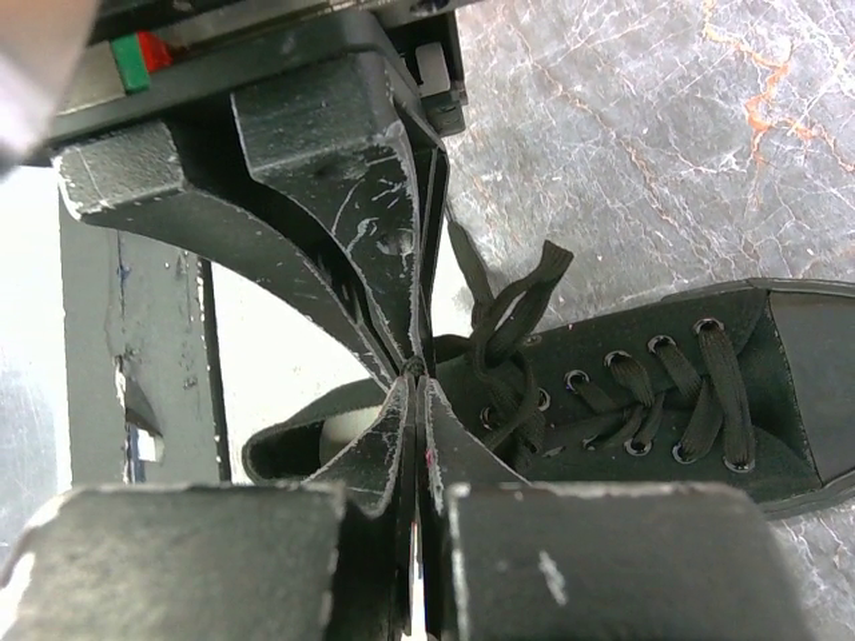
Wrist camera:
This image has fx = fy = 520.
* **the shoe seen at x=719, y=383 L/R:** Right
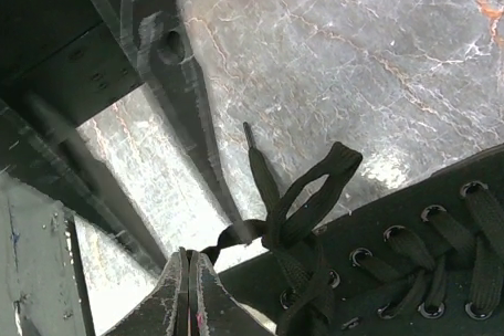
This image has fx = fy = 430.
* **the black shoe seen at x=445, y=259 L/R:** Right
